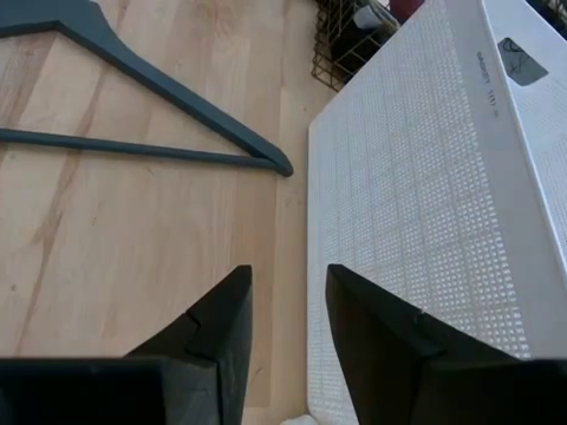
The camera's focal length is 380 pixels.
Subtracting the depth of point [490, 399] from that of point [173, 241] gives 10.4 in.
The z-distance from the camera to point [302, 31] is 21.3 in.
Relative to point [494, 357], point [251, 98] is further back by 14.6 in.
Along the camera's viewing axis, point [549, 351] is 7.6 in out.
